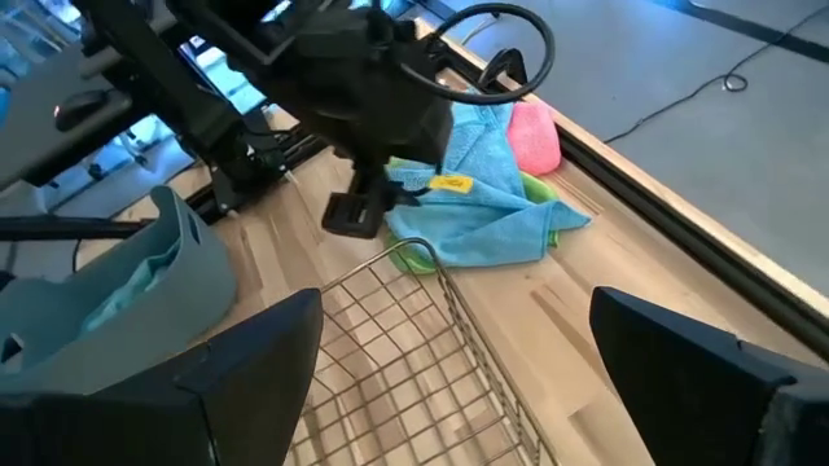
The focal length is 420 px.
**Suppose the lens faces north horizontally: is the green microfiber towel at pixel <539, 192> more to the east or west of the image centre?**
East.

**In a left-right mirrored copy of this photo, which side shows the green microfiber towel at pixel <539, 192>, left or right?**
Left.

